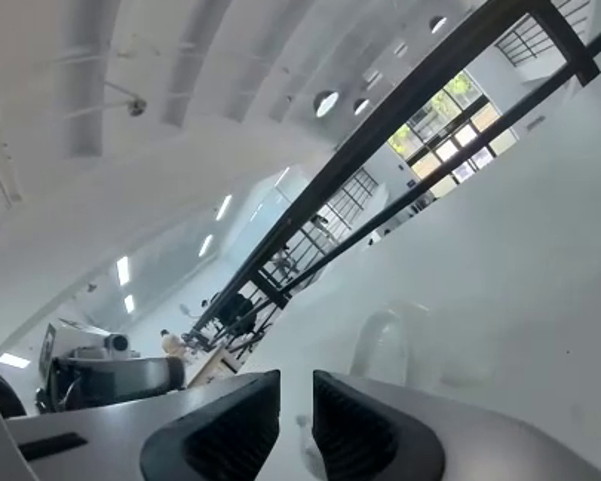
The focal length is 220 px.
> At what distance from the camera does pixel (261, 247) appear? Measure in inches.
44 in
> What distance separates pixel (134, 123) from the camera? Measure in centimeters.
309 cm
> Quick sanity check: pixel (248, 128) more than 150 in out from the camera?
yes
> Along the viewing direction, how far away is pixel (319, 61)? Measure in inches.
215 in
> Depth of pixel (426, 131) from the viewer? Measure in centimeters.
707 cm
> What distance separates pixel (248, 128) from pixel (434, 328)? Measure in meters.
6.26 m
